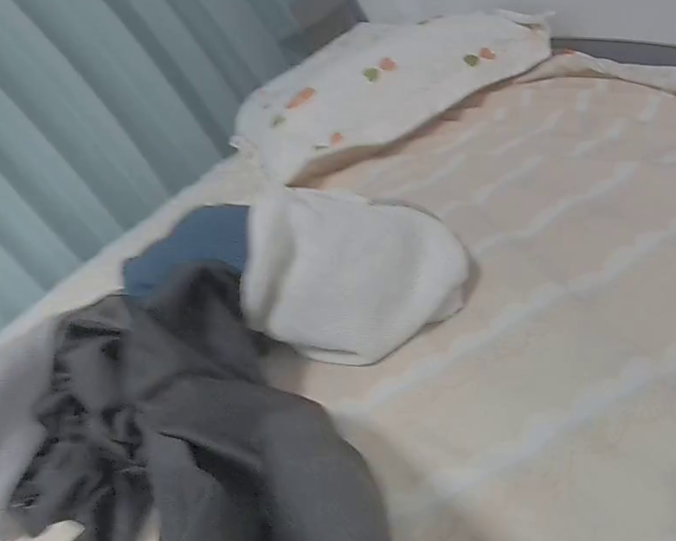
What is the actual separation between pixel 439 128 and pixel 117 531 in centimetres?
56.3

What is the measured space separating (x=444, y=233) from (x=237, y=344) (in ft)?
0.515

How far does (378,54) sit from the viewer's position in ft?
2.077

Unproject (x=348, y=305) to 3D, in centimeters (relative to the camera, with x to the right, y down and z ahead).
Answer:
(0.7, 2.1, 28.3)

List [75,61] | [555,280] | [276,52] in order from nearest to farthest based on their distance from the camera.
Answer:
1. [555,280]
2. [75,61]
3. [276,52]

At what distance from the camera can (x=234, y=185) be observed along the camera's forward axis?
2.749 ft

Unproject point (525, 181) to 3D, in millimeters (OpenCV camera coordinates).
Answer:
(159, -79, 402)

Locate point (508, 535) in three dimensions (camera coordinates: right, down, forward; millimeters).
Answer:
(77, 100, 168)

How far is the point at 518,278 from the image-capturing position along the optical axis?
0.303m

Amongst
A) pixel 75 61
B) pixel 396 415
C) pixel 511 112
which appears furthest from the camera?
pixel 75 61

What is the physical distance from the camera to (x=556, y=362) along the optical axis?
236mm

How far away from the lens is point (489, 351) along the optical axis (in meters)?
0.260

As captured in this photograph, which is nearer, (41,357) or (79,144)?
(41,357)

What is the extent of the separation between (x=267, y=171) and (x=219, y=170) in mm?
479

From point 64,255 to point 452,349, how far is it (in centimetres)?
146.9

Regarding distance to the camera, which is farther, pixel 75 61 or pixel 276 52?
pixel 276 52

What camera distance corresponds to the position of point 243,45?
4.697ft

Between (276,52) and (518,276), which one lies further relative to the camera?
(276,52)

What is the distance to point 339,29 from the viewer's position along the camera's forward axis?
1.226m

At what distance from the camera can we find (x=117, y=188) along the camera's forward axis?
136.9 centimetres

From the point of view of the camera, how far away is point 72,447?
0.307 metres

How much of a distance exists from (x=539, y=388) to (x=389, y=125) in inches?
17.12

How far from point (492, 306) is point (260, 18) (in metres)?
1.432
